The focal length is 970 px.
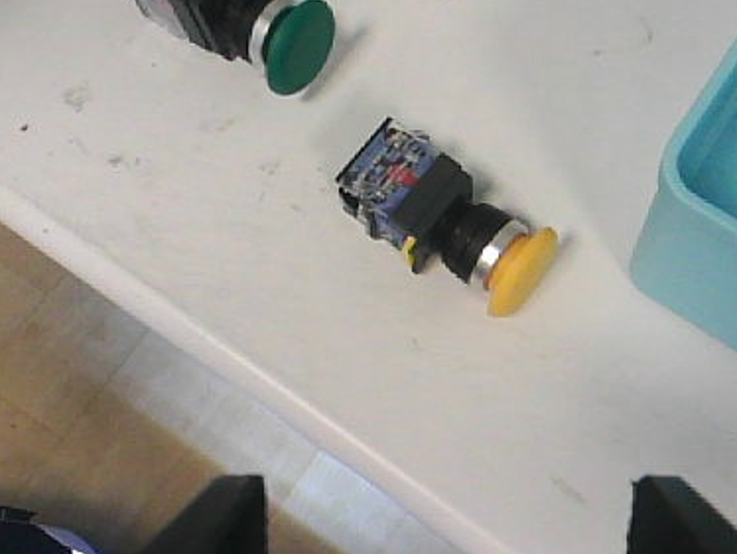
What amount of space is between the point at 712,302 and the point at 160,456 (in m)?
0.875

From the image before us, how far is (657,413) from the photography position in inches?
13.73

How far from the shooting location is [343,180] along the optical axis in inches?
13.99

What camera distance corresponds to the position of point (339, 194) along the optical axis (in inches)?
14.24

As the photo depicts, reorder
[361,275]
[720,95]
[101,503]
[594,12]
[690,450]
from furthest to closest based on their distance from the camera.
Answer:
1. [101,503]
2. [594,12]
3. [361,275]
4. [690,450]
5. [720,95]

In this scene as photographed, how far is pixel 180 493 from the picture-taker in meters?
1.089

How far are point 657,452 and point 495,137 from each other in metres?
0.137

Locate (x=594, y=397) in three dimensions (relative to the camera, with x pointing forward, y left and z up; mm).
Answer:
(352, -83, -44)

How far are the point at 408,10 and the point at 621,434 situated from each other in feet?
0.630

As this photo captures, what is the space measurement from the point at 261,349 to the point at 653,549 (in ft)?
0.896

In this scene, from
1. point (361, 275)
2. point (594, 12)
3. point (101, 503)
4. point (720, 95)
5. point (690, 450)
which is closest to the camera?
point (720, 95)

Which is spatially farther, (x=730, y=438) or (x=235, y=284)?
(x=235, y=284)

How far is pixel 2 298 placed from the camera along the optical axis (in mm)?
1162

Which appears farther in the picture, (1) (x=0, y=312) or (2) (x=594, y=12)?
(1) (x=0, y=312)

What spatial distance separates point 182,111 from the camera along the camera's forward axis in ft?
1.297

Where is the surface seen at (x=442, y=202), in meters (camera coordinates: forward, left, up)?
(0.346, -0.026, 0.027)

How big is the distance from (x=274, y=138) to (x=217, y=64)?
40 mm

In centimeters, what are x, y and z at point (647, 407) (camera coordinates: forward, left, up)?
(35.0, -10.3, -4.8)

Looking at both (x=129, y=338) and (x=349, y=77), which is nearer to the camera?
(x=349, y=77)

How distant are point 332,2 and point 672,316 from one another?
0.188 meters

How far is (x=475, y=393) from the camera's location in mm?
355

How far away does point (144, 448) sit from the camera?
43.50 inches

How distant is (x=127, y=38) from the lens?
406 mm
